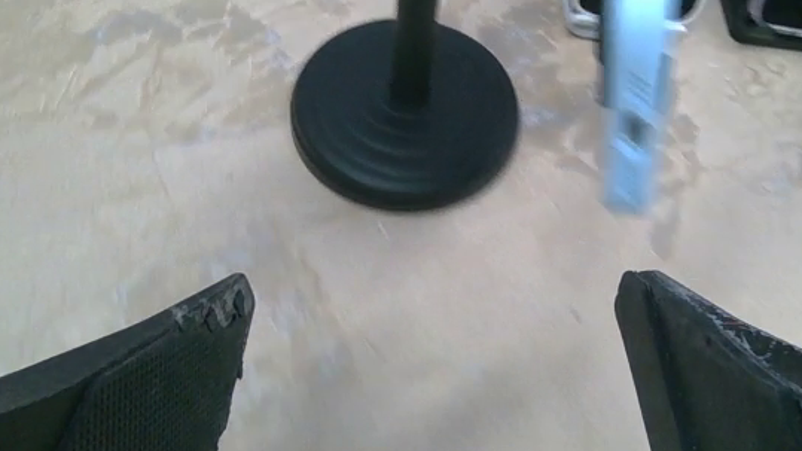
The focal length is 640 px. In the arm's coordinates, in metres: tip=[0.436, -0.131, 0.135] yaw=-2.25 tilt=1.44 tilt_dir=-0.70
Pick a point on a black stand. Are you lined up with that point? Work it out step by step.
Black stand: at (405, 113)
Spot straight below the gripper: (419, 420)
Offset right in the image ≈ -0.015 m
Offset up in the image ≈ 0.133 m
Image right, in the arm's axes = (cos(yaw), sin(yaw)) = (cos(-2.25), sin(-2.25)) = (-0.628, -0.778)
Image up, in the arm's axes = (-sin(yaw), cos(yaw)) = (0.778, -0.628)
Move = offset right * image right + offset up * image up = -0.015 * (-0.628, -0.778) + 0.133 * (0.778, -0.628) = (0.113, -0.072) m
Target = tip + move = (0.436, -0.131) + (0.113, -0.072) = (0.549, -0.203) m
Length of the move = sqrt(0.113^2 + (-0.072)^2) = 0.134 m
Lined up (within 0.02 m)? 0.134 >= 0.02, so no
